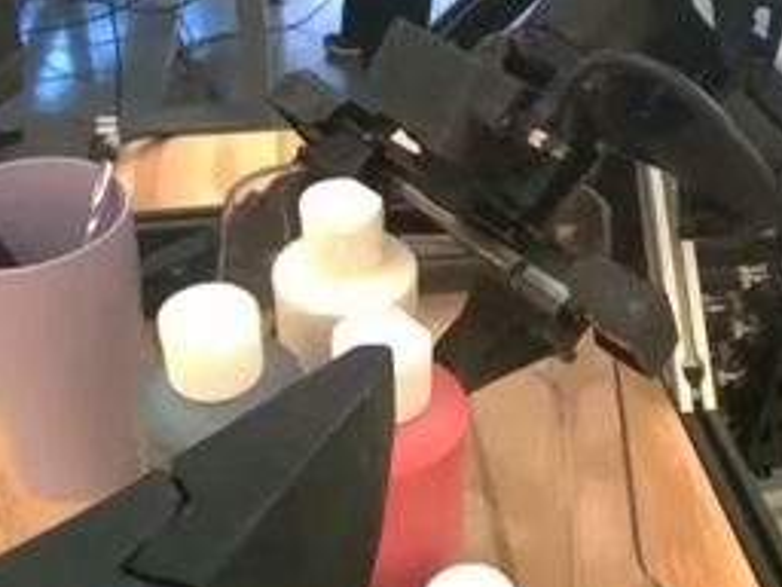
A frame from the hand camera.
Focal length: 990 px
After rotating this photo by 360 degrees, is the white bottle seen at 349,267 to the right or left of the white cap seen at 206,322? right
Moving the white cap seen at 206,322 away from the photo's centre by pushing: which side is the pusher on, left or right? right
